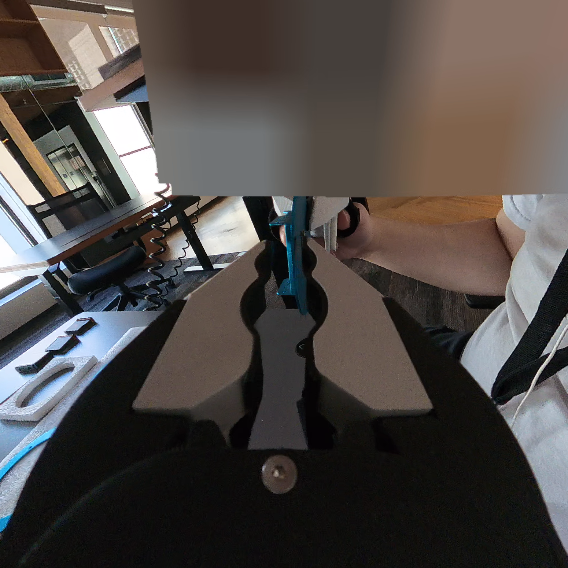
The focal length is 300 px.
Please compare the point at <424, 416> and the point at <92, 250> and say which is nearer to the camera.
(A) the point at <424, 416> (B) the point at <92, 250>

A

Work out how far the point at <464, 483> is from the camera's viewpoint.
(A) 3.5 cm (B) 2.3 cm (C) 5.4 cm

C

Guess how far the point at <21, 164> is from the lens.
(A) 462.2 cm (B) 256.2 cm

B

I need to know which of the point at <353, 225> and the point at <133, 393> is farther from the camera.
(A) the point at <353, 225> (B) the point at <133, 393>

A

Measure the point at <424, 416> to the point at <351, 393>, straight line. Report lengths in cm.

1.6 cm.

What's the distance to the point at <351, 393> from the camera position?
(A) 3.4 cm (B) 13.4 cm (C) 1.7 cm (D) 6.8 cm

D

